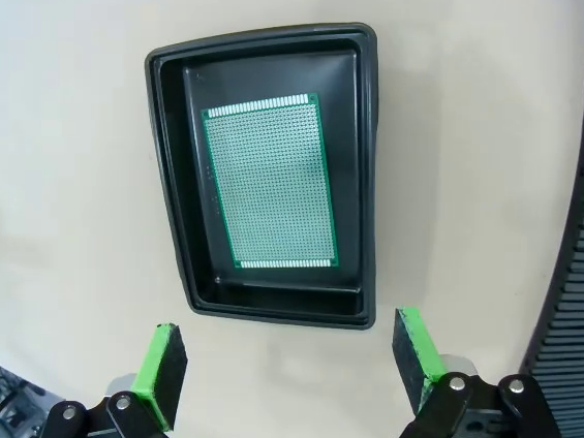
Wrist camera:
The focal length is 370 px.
ok so point [41, 67] and point [106, 366], which one is further away from the camera in this shot point [106, 366]
Is distance camera to point [274, 170] smaller than 5 in? No.
Please report how much more distance separates the camera from point [285, 381] than from point [272, 61]. Report lengths in inches. Number only. 4.1
How much distance separates the camera from point [362, 399] in inches? Number only. 12.2
What is the depth value of point [245, 282] in inches? Number only. 11.2
distance point [285, 381] and point [274, 170]
Report lengths in inches. Number only. 7.7
